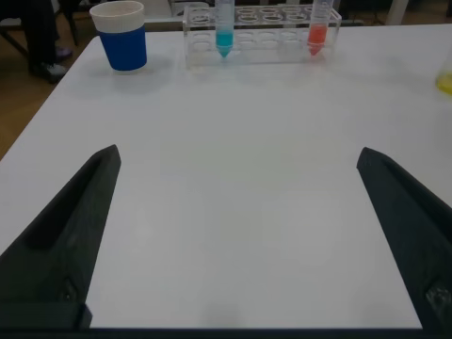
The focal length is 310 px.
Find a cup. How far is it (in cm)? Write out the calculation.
Position in the image: (122, 24)
Edges: (99, 37), (144, 34)
Apparent span = sqrt((144 - 99)^2 + (37 - 34)^2) = 45 px
Real span ≈ 6.5 cm
Distance = focal length * real span / apparent span = 310 * 6.5 / 45 = 44.8 cm
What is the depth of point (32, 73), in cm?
207.0
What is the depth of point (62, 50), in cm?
229.1
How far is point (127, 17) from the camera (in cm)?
41.7
